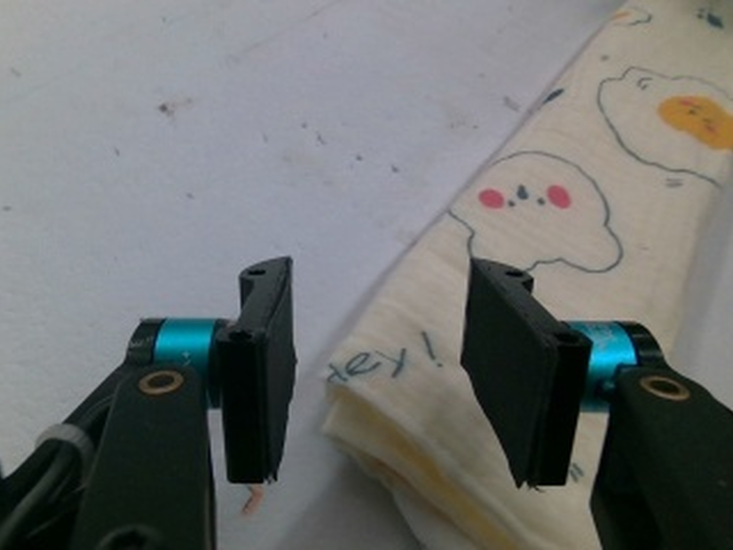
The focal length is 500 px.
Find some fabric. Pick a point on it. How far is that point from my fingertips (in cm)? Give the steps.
Where the fingertips would meet: at (374, 308), depth ≈ 11.4 cm
Fabric: at (582, 209), depth ≈ 15.9 cm
Forward = object depth - fingertip depth = 15.9 - 11.4 = 4.5 cm
Right of the fingertips ≈ 7.1 cm
Down from the fingertips ≈ -2.8 cm
Straight-line distance = sqrt(forward^2 + right^2 + down^2) = sqrt(4.5^2 + 7.1^2 + (-2.8)^2) = 8.9 cm
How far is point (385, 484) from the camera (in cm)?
12.5
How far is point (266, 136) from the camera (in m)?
0.19
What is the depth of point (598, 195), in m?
0.16
